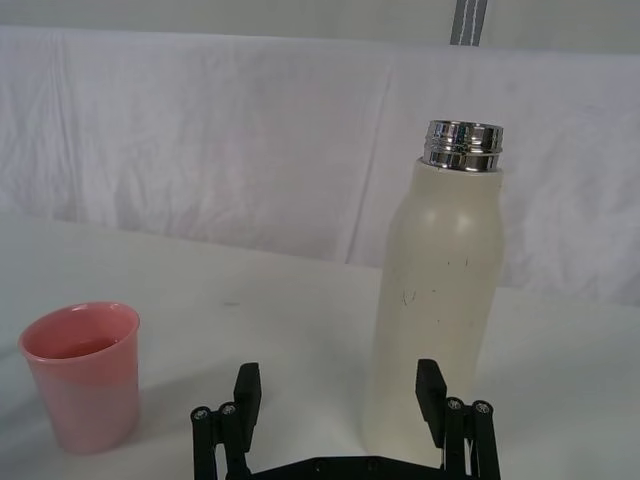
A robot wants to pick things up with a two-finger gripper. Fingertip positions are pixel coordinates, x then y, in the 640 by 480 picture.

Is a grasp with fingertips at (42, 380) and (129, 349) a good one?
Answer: No

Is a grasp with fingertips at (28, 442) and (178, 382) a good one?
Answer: No

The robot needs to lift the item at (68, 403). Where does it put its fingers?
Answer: [[6, 384], [157, 342]]

